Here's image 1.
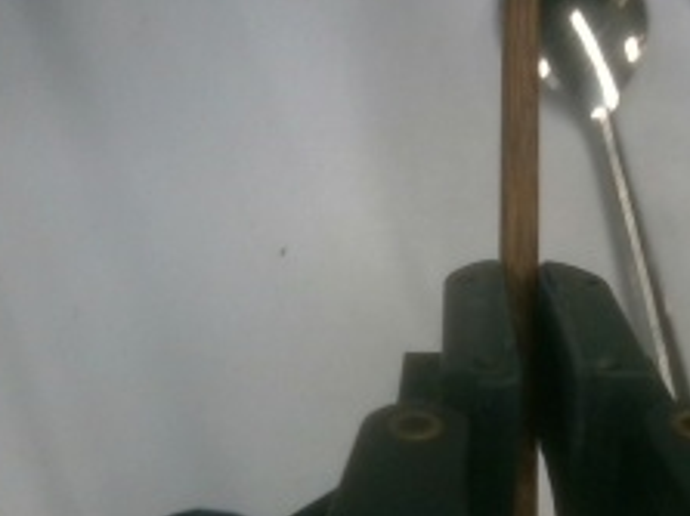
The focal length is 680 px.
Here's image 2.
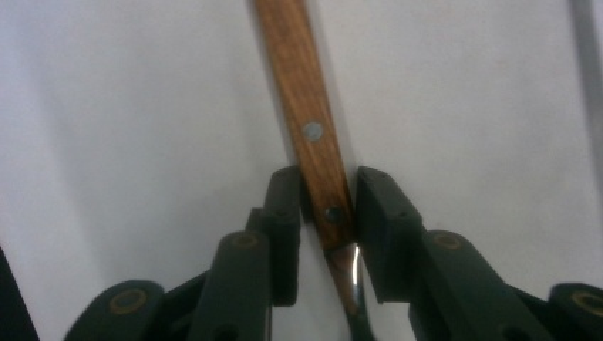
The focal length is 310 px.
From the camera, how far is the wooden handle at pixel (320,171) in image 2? Roughly 85 millimetres from the viewpoint.
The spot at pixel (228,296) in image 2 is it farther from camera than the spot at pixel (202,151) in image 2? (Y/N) N
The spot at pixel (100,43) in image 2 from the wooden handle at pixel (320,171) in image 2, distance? My estimate is 86 millimetres.
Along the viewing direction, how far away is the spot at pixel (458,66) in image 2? I'd say 105 millimetres.
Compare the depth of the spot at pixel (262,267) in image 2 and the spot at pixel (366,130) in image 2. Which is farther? The spot at pixel (366,130) in image 2 is deeper.
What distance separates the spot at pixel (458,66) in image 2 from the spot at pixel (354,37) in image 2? Somewhere around 37 millimetres.
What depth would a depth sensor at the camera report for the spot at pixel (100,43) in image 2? About 103 millimetres from the camera.
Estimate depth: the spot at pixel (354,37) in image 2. That's 104 millimetres.
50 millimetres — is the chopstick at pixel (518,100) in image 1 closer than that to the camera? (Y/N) N
